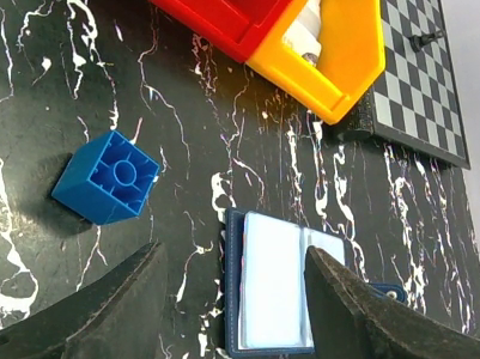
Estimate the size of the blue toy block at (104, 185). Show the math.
True size ≈ 4.7 cm
Endpoints: (85, 218), (131, 143)
Size in the image = √((131 − 85)² + (218 − 143)²) = 88 px
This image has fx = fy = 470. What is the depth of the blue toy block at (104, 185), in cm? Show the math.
Distance = focal length × true size / size in the image = 470 × 4.7 / 88 = 25.1 cm
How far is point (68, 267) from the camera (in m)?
0.247
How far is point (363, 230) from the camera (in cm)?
48.5
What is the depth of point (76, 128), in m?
0.264
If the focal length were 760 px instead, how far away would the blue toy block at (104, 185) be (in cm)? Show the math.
Distance = focal length × true size / size in the image = 760 × 4.7 / 88 = 40.6 cm
